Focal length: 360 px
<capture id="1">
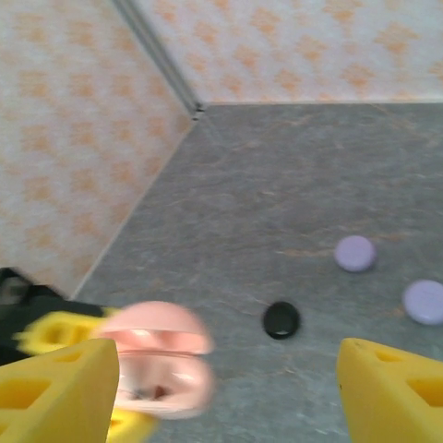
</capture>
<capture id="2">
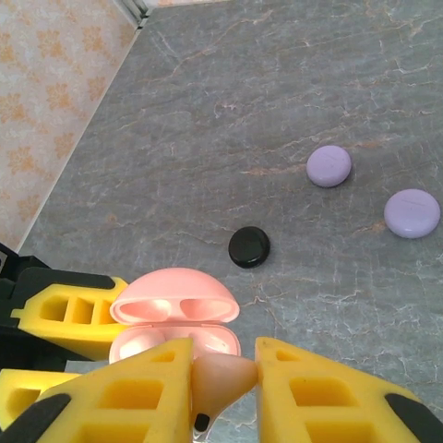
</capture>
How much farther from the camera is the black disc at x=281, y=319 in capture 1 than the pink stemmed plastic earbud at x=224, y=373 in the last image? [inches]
14.6
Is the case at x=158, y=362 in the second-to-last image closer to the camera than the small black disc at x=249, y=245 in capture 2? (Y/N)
Y
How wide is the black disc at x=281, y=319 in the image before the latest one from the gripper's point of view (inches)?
1.9
